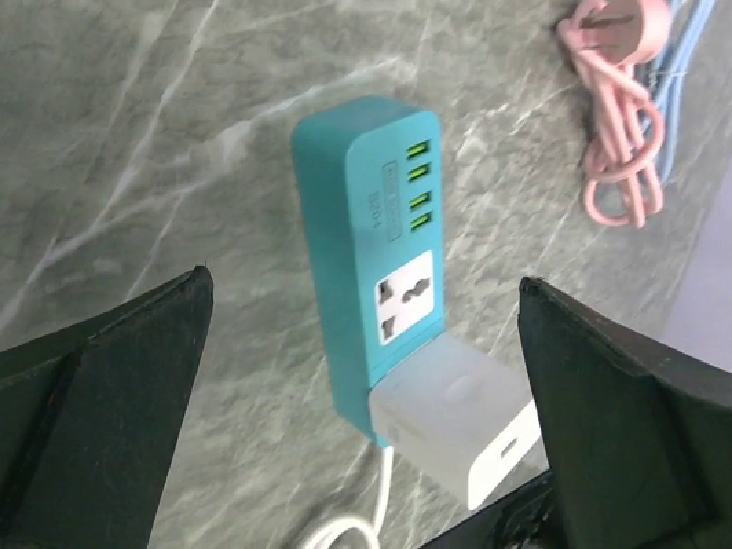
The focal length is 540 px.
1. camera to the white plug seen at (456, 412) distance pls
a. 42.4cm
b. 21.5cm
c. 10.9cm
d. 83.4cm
b
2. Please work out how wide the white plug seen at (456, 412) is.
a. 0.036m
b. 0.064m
b
